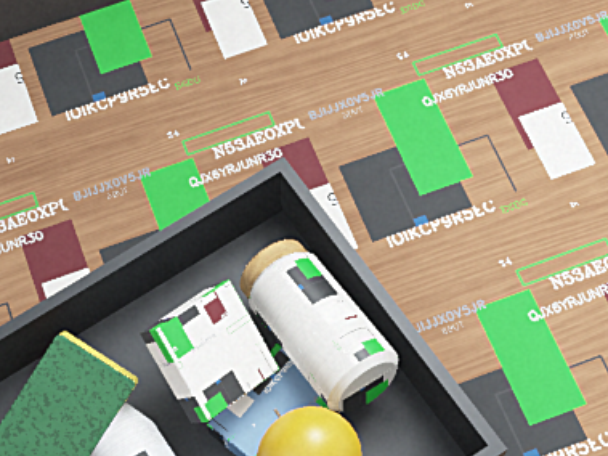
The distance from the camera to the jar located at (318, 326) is 99.6 centimetres.
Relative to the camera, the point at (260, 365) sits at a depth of 101.1 centimetres.
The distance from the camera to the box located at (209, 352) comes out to 98.8 centimetres.
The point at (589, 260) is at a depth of 111.6 centimetres.
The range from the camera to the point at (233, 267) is 111.3 centimetres.
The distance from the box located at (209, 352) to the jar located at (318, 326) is 8.6 centimetres.
